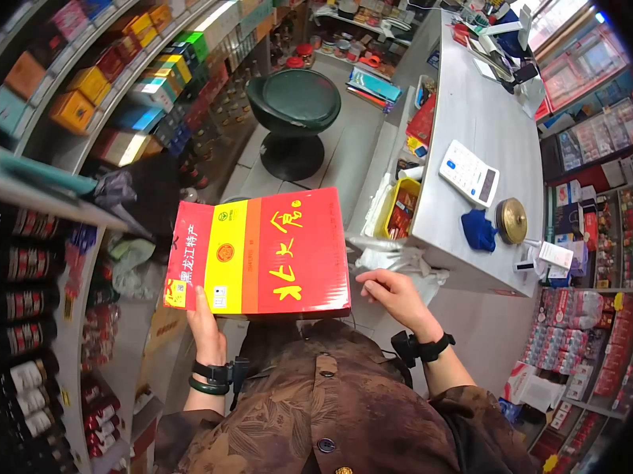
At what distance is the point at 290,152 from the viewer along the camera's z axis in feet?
4.440

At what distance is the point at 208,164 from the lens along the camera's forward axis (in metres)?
1.246

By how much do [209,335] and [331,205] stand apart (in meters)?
0.325

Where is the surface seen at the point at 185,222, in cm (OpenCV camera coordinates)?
(-26.8, -3.1, 44.8)

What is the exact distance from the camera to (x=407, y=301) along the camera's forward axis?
347 millimetres

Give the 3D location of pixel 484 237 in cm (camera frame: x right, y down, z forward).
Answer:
(37.6, 0.2, 44.8)

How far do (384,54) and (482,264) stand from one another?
1.706 meters

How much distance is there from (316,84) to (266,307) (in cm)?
89.8

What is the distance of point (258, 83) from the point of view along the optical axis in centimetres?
78.2

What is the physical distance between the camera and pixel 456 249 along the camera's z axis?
0.482 meters

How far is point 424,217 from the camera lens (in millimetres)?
468

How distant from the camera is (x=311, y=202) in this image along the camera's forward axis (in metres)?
0.466

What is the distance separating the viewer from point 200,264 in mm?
432

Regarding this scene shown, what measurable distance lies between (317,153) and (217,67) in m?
0.856

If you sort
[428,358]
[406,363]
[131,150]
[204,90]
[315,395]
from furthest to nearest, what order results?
1. [204,90]
2. [131,150]
3. [406,363]
4. [428,358]
5. [315,395]

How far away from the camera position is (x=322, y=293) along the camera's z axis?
1.287 ft

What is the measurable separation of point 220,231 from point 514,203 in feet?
2.369

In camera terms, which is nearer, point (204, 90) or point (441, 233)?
point (441, 233)

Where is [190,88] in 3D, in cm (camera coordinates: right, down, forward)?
(-38.5, -46.2, 57.4)

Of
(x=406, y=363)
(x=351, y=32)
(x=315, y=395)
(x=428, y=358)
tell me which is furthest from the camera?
(x=351, y=32)

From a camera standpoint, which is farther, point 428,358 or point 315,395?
point 428,358

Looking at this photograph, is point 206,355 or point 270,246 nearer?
point 206,355

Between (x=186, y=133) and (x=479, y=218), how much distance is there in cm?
89.1
